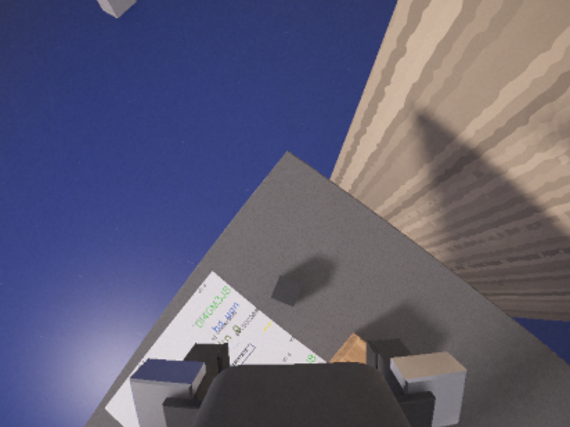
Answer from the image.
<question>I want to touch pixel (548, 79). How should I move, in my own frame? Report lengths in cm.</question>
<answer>30.1 cm to the right, 22.8 cm up, 17.1 cm forward.</answer>
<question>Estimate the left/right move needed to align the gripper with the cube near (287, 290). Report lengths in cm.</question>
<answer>0.8 cm to the left.</answer>
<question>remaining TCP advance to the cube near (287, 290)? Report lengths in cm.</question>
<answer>~17.1 cm.</answer>
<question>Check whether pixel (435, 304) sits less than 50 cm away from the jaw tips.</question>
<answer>Yes.</answer>
